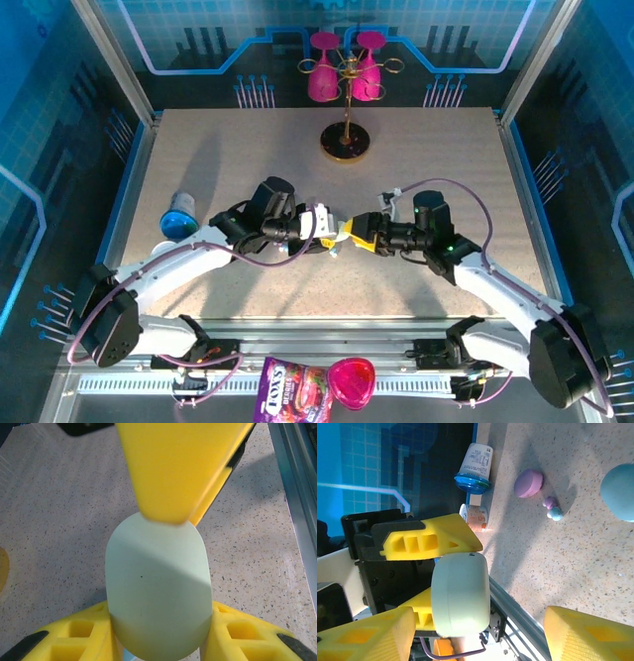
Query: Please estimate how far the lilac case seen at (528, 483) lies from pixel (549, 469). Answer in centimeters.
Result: 3.8 cm
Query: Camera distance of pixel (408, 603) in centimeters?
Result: 14.1 cm
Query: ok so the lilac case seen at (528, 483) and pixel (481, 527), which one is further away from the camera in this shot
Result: pixel (481, 527)
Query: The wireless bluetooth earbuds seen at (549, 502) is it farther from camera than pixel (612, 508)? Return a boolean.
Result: true
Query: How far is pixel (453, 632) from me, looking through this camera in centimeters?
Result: 9.9 cm
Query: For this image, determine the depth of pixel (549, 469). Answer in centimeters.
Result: 31.1 cm
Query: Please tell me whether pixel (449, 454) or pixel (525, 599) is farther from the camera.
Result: pixel (449, 454)
